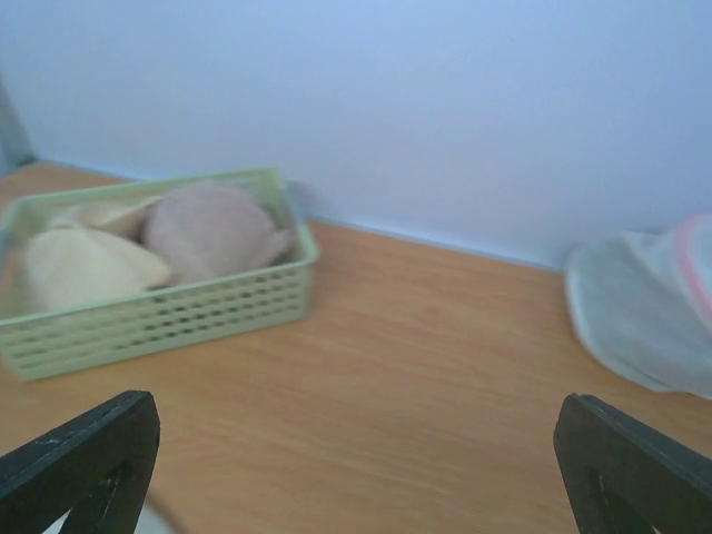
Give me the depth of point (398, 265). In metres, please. ~0.532 m
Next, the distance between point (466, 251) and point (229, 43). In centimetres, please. ~38.2 cm
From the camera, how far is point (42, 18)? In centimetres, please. ~56.6 cm
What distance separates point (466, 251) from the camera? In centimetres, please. ~55.9 cm
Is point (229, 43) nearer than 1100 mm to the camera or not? yes
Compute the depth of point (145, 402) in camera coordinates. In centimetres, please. ~9.0 cm
